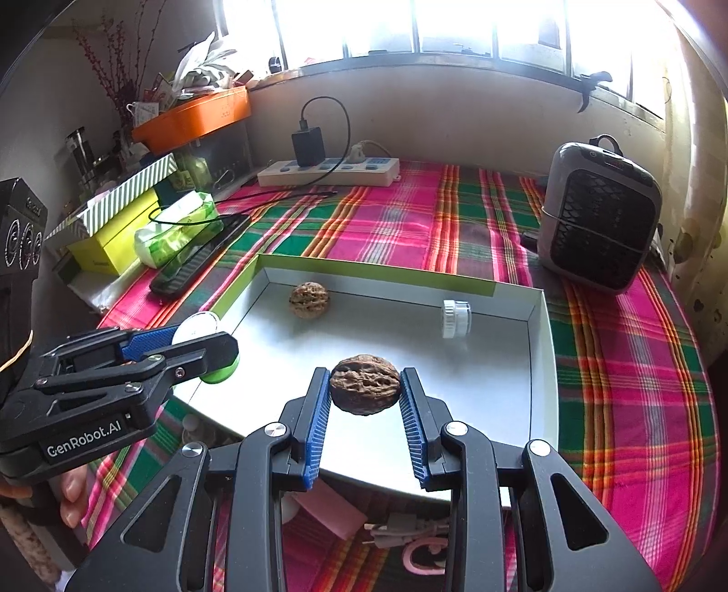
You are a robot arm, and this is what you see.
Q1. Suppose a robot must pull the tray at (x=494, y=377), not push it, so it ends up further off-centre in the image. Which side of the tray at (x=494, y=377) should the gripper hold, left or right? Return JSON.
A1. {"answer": "right"}

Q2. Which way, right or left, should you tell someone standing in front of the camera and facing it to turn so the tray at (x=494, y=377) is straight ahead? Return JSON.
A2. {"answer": "left"}

